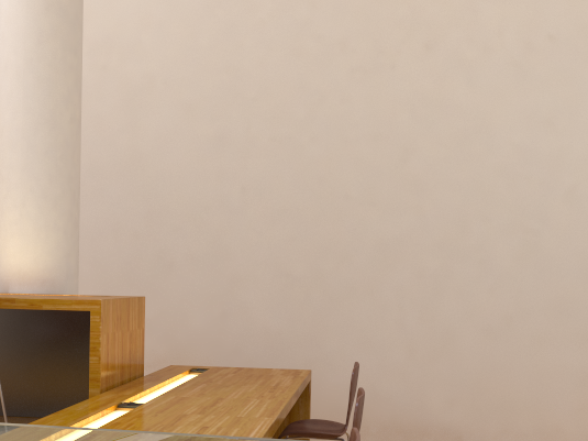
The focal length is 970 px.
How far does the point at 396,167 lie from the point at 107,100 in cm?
198

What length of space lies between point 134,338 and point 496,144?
116 inches

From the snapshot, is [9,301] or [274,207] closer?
[9,301]

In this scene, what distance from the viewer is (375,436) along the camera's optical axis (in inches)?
248

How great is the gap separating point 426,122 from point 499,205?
701 millimetres

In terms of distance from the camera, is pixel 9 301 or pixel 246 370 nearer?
pixel 9 301

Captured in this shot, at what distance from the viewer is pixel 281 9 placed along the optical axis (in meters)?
6.53

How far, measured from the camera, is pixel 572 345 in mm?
6239

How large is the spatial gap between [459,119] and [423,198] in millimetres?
550

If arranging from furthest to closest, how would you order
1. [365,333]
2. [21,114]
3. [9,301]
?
[365,333], [21,114], [9,301]

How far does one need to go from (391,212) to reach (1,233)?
8.57 ft

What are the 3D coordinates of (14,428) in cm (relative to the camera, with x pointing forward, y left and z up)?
(194, 57, -42)

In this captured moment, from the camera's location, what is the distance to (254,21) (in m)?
6.54

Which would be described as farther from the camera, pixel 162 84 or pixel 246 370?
pixel 162 84

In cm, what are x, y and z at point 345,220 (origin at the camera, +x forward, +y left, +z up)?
(641, -33, 0)

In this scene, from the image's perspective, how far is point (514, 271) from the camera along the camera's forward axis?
630 cm

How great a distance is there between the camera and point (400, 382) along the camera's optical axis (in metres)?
6.31

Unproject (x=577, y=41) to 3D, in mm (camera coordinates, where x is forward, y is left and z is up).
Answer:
(6354, -1767, 1112)

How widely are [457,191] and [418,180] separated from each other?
0.85 feet

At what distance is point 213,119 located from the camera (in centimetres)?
652

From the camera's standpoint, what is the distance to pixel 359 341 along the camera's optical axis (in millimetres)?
6351

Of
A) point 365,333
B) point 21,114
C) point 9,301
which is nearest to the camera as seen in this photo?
point 9,301

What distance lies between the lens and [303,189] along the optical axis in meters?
6.44
